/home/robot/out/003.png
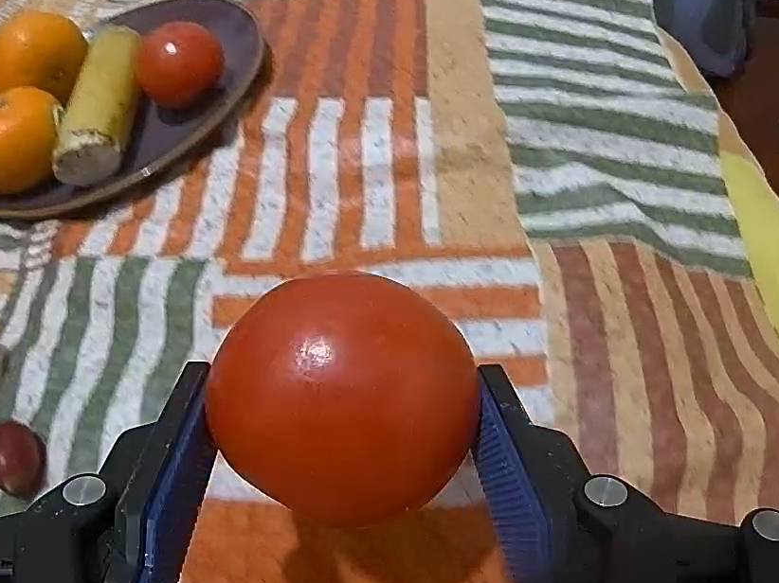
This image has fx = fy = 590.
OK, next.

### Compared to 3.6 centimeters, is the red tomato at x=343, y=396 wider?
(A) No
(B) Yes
(B) Yes

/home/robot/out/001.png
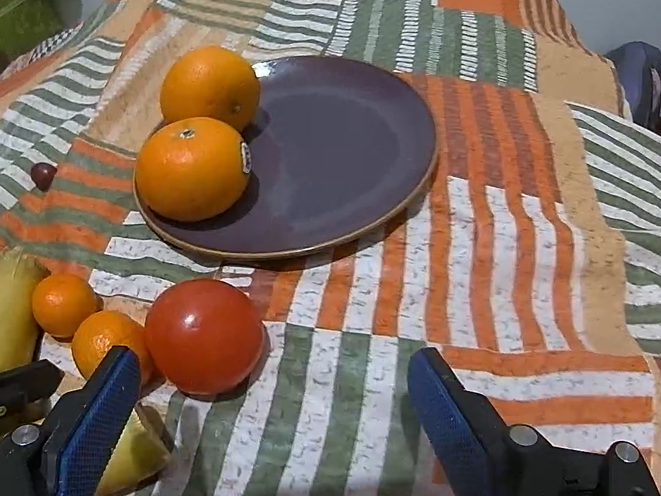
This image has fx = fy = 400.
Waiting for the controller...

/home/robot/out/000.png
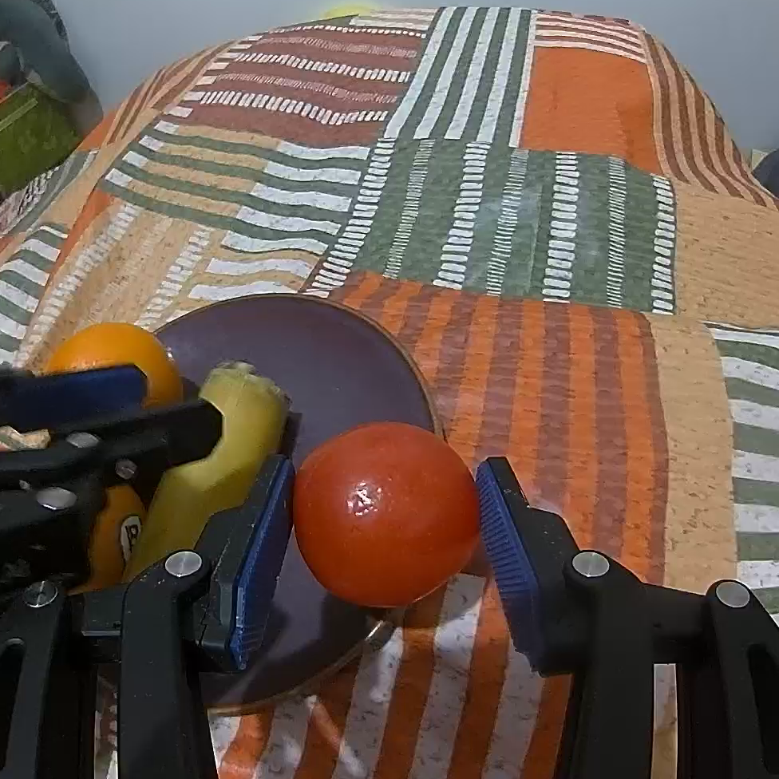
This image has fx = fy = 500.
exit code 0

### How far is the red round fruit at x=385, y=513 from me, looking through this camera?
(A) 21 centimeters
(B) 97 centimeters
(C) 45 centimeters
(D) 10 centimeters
(D) 10 centimeters

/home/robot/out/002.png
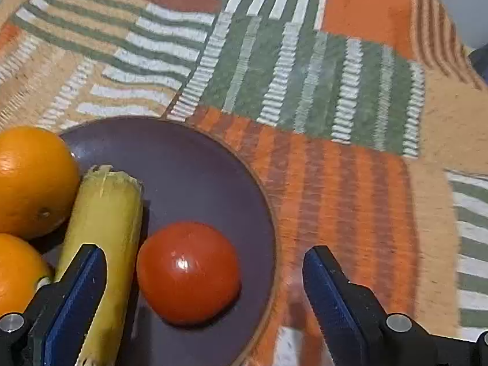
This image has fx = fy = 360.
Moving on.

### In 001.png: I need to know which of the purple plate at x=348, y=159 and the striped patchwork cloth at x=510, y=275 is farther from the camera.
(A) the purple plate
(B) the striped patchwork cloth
(A) the purple plate

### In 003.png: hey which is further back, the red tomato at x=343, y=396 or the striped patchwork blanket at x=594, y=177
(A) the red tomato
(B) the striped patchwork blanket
(B) the striped patchwork blanket

